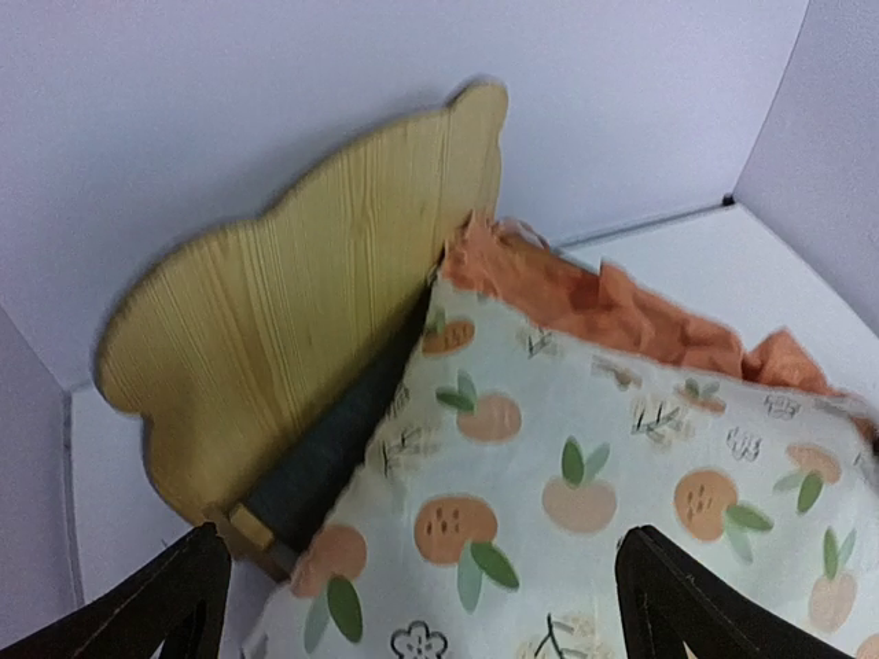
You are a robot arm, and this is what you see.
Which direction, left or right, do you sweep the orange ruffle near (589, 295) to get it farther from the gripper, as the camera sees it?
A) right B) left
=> A
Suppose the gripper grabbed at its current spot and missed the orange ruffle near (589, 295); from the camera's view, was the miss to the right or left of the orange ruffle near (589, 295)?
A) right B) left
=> B
